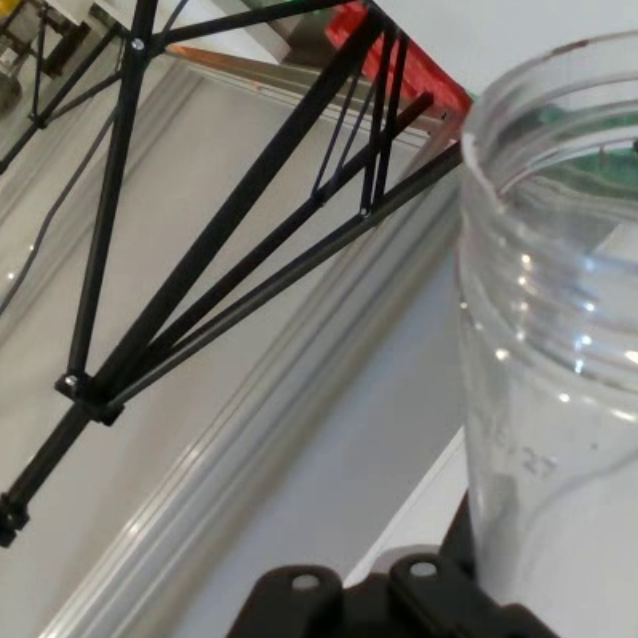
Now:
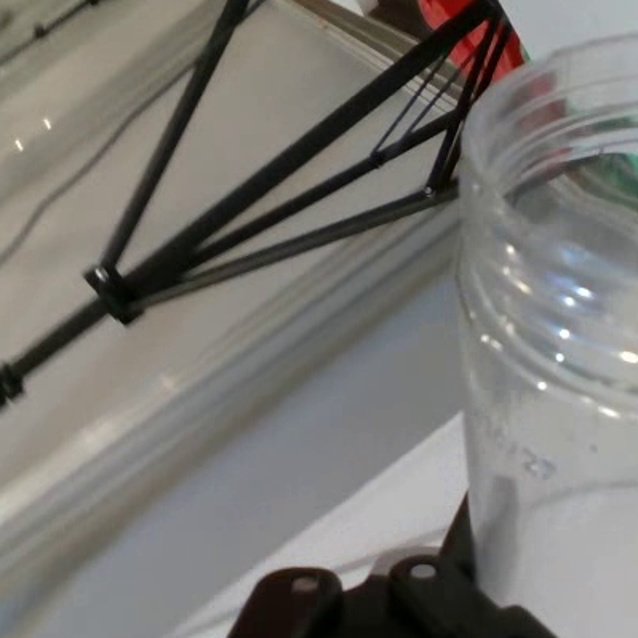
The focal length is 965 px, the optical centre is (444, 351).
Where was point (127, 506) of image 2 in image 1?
[170, 603]
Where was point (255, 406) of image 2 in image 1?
[269, 472]
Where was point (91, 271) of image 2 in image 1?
[61, 380]
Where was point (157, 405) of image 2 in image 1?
[173, 496]
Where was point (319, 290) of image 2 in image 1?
[300, 340]
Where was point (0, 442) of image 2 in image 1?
[44, 571]
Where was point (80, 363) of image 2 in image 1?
[102, 474]
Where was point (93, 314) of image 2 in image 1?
[75, 423]
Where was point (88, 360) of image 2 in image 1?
[109, 469]
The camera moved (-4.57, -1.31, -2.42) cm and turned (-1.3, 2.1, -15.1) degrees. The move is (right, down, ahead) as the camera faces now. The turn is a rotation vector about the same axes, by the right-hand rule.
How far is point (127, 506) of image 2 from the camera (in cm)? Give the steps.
Match in image 1: (170, 603)
Lens distortion: small
With the camera's turn undone = (170, 603) rotated by (1.3, -2.1, 15.1) degrees = (79, 498)
Disparity in x = 79 − 127 = -48 px
Pixels from centre = 79 − 444 = -365 px
Depth = (focal length × move right − pixels from centre × move ahead) / disparity = (965 × (-4.57) − (-365) × (-2.42)) / (-48) = (-4410.05 − 883.3) / (-48) = -5293.35 / (-48) = 110.3 cm
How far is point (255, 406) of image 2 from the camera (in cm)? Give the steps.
Match in image 1: (269, 472)
Lens distortion: small
With the camera's turn undone = (269, 472) rotated by (1.3, -2.1, 15.1) degrees = (210, 396)
Disparity in x = 210 − 255 = -45 px
Pixels from centre = 210 − 444 = -234 px
Depth = (focal length × move right − pixels from centre × move ahead) / disparity = (965 × (-4.57) − (-234) × (-2.42)) / (-45) = (-4410.05 − 566.28) / (-45) = -4976.33 / (-45) = 110.6 cm
